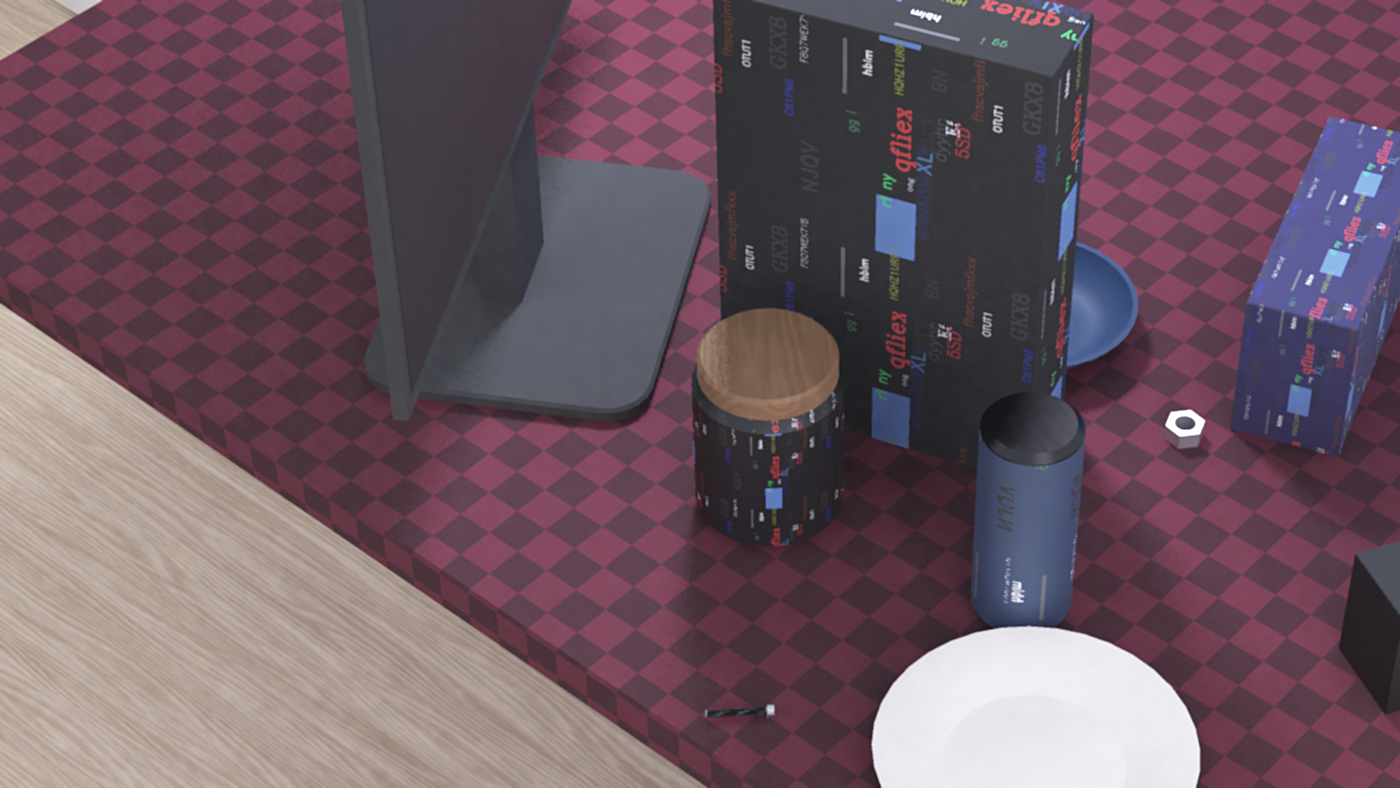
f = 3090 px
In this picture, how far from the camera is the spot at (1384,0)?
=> 2.03 m
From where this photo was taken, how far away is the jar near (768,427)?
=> 1.62 m
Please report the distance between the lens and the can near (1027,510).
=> 1.56 m
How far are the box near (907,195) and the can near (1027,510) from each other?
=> 0.18 m
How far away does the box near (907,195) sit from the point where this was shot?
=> 1.61 m
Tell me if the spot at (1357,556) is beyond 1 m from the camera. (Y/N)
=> Y
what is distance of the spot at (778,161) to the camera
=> 1.63 m
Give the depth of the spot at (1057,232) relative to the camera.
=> 1.61 m
